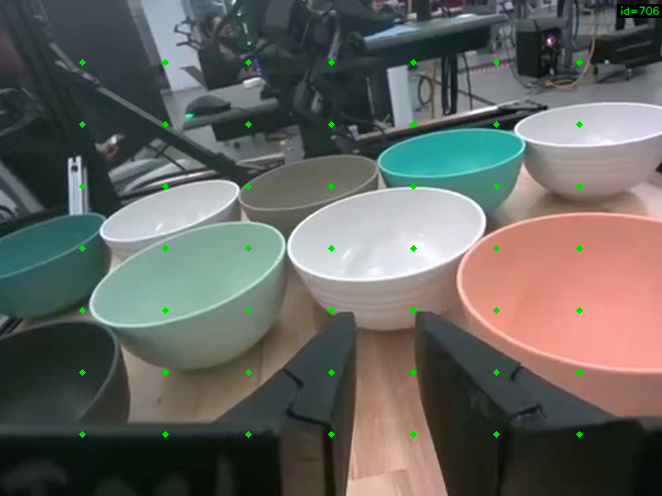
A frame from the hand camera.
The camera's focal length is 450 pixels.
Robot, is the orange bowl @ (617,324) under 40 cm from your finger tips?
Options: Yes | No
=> Yes
